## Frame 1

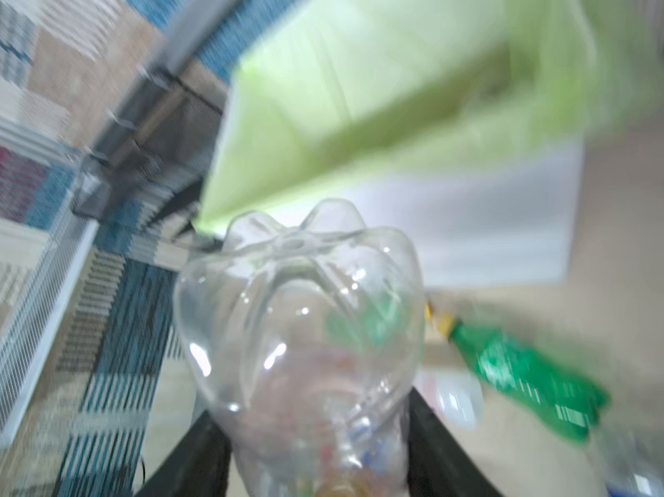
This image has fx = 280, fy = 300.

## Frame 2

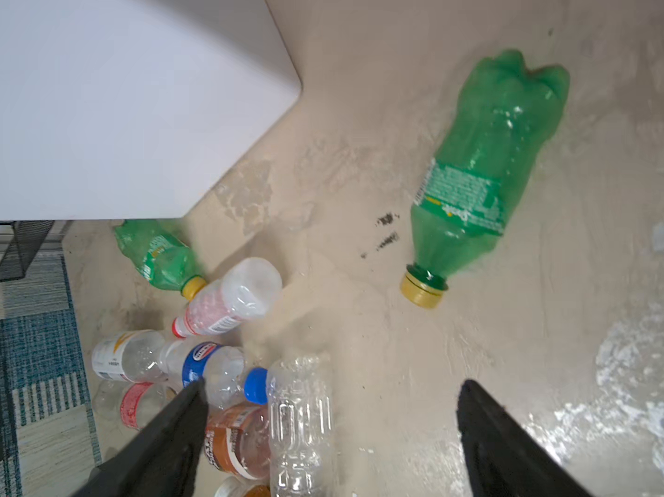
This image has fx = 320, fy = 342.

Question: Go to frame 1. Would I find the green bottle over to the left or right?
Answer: right

